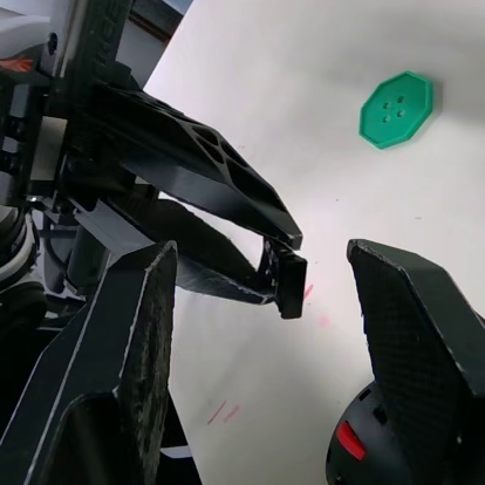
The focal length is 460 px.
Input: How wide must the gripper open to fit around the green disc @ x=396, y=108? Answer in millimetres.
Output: Something like 45 mm.
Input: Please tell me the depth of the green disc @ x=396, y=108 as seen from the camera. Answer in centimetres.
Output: Roughly 26.2 cm.
